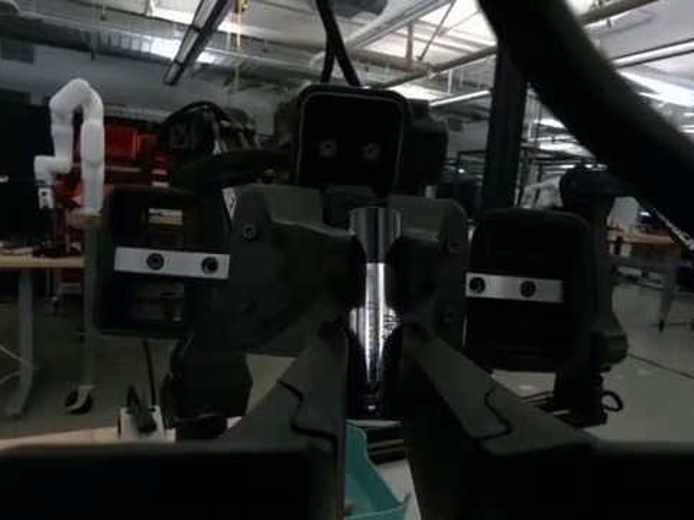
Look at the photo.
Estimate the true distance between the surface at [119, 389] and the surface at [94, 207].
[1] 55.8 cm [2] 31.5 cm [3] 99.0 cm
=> [3] 99.0 cm
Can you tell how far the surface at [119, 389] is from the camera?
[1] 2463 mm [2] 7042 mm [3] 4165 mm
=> [1] 2463 mm
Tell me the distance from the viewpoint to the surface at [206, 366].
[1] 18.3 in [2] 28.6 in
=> [1] 18.3 in
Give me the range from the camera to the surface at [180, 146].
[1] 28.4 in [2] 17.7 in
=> [2] 17.7 in
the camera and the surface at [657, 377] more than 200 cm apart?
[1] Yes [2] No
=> [1] Yes
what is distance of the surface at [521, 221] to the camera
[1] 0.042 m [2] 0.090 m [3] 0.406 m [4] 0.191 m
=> [4] 0.191 m
